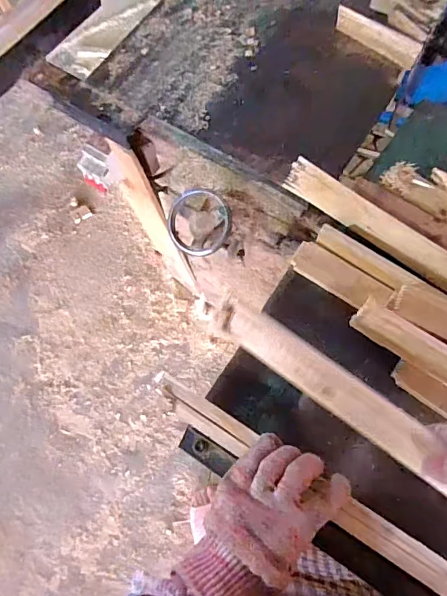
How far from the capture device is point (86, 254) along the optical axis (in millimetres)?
1393

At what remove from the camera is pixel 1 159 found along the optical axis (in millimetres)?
1452

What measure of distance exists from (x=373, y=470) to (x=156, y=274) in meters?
0.985

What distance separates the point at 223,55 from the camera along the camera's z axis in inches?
26.03

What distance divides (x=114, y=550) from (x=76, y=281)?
771mm

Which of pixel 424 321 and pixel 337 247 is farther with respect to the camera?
pixel 337 247

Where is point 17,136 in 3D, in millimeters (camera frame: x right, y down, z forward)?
(-705, -551, 1487)

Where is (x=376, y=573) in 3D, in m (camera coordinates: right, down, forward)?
(0.164, 0.295, 0.466)

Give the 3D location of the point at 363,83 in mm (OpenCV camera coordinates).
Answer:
(215, -329, 666)

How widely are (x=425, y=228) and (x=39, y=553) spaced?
122.1cm

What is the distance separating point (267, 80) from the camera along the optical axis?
2.165ft

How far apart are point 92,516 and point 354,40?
4.047ft

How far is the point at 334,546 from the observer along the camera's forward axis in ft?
1.578

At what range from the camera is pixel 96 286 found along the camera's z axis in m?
1.363

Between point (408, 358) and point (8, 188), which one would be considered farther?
point (8, 188)

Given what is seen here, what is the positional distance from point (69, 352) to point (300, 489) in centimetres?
103.3

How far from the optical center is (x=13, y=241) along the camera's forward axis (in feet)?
4.525

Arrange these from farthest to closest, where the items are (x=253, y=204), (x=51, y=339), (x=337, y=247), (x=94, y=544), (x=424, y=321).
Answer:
1. (x=51, y=339)
2. (x=94, y=544)
3. (x=253, y=204)
4. (x=337, y=247)
5. (x=424, y=321)

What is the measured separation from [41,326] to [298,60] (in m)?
1.042

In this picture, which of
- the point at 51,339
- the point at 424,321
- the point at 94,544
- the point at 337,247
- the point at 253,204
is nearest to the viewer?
the point at 424,321

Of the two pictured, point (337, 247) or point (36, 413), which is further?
point (36, 413)

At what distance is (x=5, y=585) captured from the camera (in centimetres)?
112.1

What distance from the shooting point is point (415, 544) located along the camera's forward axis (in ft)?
1.397
